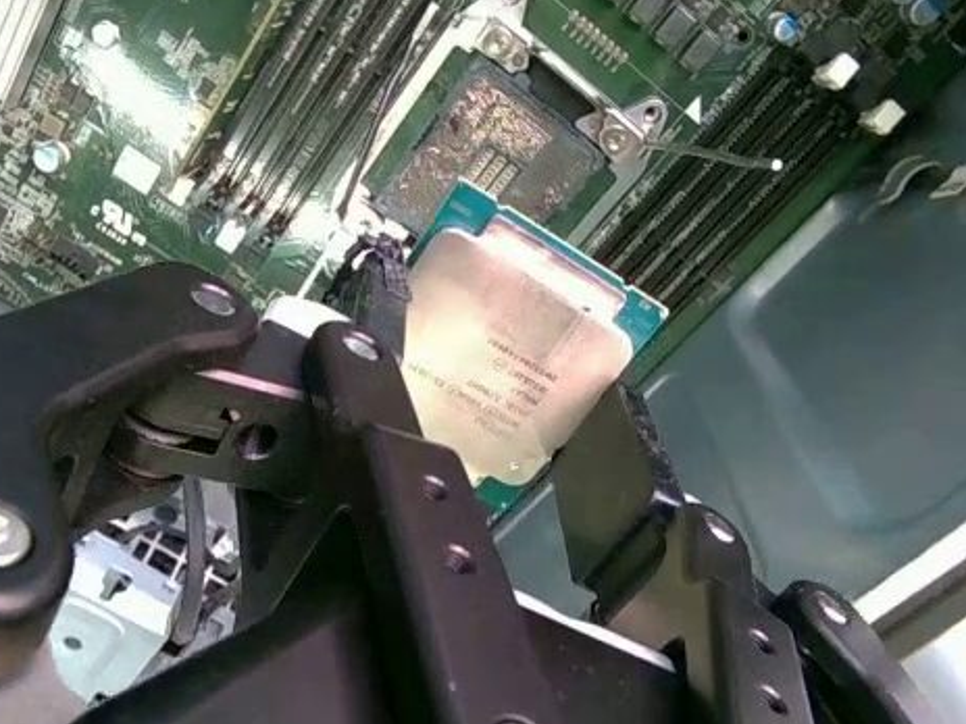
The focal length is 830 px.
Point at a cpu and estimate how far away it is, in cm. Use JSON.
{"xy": [525, 340], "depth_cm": 15.1}
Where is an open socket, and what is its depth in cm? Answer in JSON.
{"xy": [490, 150], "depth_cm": 26.3}
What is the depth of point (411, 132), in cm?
26.1
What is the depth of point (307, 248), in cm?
28.4
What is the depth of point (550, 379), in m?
0.155
